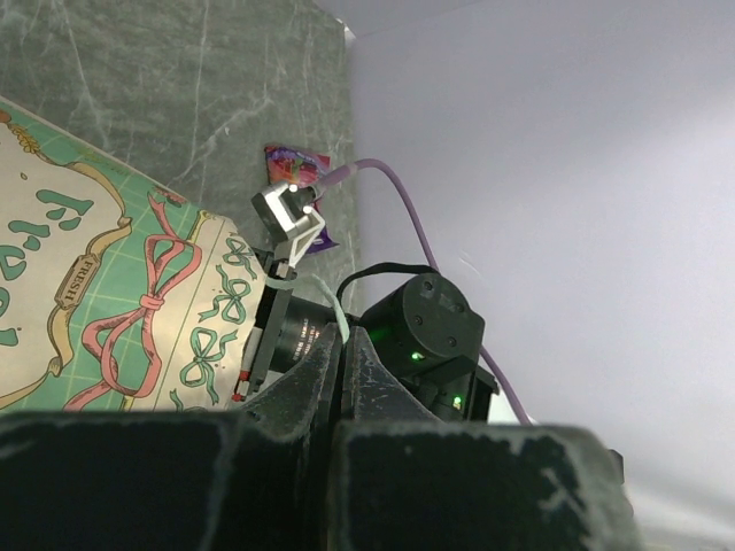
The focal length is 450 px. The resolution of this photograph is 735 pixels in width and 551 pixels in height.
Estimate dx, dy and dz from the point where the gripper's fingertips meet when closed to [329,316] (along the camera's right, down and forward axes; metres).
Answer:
(-0.028, 0.009, 0.179)

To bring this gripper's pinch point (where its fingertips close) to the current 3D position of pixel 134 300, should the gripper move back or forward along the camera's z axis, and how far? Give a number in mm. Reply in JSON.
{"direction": "forward", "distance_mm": 52}

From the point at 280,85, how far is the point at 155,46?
0.729 ft

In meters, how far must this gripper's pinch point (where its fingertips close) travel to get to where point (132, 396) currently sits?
0.130

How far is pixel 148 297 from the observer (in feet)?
0.672

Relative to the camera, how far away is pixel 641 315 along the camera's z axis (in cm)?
72.9

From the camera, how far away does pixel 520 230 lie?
2.616 feet

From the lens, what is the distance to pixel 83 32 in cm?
41.8

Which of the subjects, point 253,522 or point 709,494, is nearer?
point 253,522

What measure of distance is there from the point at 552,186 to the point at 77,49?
0.687 metres

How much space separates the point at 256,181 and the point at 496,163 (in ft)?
1.408

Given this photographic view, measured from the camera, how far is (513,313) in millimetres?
825

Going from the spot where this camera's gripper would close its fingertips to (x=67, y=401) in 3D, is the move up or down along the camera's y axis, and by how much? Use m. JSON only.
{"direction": "down", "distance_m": 0.034}

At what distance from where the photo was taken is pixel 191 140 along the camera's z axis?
529mm

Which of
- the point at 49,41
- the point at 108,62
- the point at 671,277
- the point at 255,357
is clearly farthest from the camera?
the point at 671,277

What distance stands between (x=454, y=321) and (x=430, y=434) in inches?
10.24

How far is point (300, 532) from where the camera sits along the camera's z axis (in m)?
0.068

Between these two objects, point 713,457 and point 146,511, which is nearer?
point 146,511

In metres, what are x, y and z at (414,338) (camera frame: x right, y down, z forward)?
(0.028, 0.035, 0.268)

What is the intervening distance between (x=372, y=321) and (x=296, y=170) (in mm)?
430

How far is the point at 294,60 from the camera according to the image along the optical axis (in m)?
0.712

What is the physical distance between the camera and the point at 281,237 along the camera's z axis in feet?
1.051

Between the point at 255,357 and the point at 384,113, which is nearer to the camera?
the point at 255,357

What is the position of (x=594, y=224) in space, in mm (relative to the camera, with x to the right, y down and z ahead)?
(378, -90, 742)

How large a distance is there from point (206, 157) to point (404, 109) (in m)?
0.457

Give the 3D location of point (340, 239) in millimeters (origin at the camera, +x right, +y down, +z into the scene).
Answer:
(-48, -72, 832)

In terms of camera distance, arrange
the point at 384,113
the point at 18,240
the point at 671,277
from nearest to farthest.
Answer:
1. the point at 18,240
2. the point at 671,277
3. the point at 384,113
